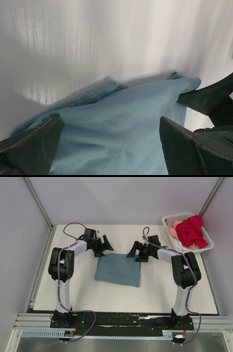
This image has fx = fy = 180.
Fingertips to the cloth located at 114,134: how far?
a: 2 cm
b: 5 cm
c: 3 cm

b

